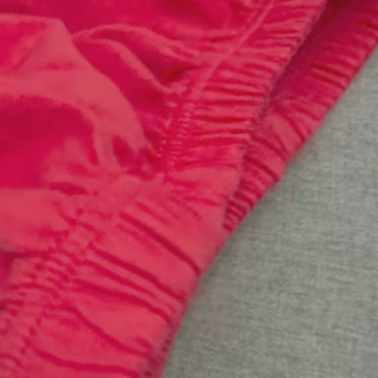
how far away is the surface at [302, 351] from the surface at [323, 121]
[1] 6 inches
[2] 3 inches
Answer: [2] 3 inches
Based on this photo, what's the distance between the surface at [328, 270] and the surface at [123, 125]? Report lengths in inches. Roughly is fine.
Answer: 2 inches
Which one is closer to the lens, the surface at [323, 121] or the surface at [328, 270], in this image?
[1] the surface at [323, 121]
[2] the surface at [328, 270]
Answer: [2] the surface at [328, 270]
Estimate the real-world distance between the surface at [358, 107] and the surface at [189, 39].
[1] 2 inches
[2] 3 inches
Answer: [1] 2 inches
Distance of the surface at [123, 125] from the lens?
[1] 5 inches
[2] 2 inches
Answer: [1] 5 inches
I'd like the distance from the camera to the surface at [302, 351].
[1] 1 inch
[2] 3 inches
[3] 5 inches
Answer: [3] 5 inches
